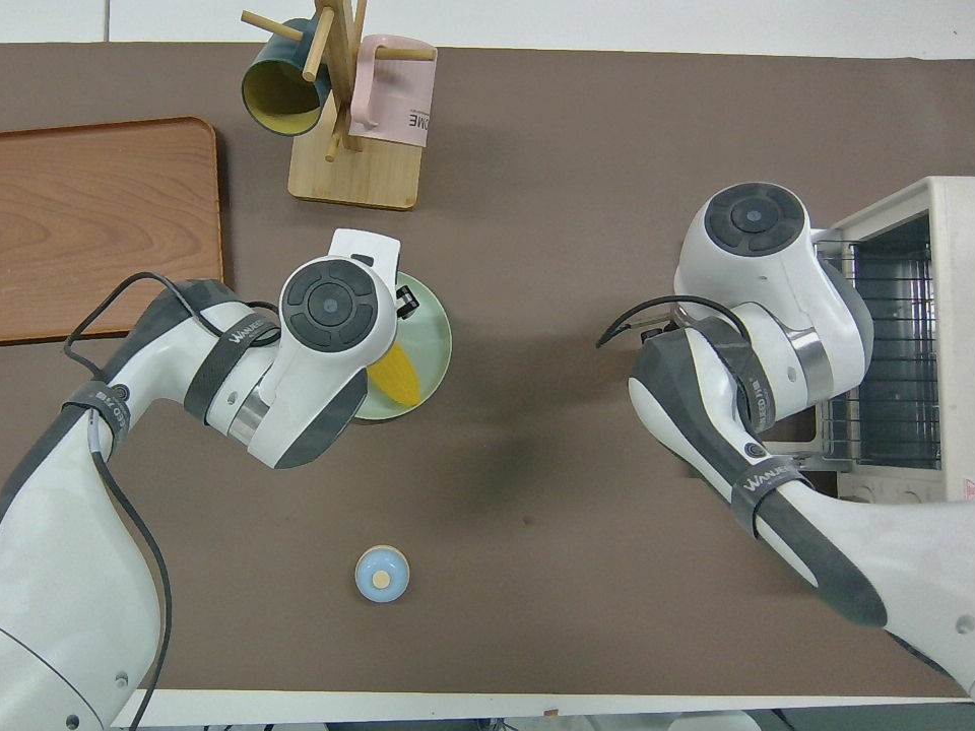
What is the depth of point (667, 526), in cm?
83.9
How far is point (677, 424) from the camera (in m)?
0.53
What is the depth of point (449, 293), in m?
0.86
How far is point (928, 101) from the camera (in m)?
0.88
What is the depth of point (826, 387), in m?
0.52
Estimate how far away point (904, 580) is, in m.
0.39
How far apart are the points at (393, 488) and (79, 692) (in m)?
0.50
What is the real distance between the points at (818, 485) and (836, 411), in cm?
9.8
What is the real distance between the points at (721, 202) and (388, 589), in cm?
53.2
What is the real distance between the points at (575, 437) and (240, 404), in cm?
46.1
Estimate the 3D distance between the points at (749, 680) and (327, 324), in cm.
68.9
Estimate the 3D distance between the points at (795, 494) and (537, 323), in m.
0.44
